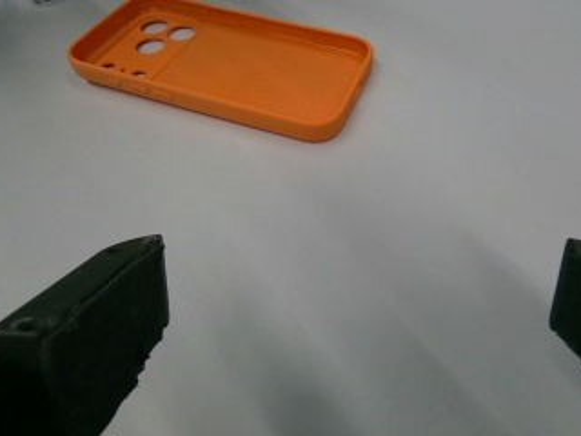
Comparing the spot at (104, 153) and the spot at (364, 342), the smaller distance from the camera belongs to the spot at (364, 342).
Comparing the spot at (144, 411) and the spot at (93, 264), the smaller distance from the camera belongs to the spot at (93, 264).
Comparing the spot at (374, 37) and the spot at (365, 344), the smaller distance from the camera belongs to the spot at (365, 344).
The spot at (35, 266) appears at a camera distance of 0.159 m.
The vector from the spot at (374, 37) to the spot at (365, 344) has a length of 0.181 m.
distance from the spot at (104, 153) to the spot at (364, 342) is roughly 0.146 m
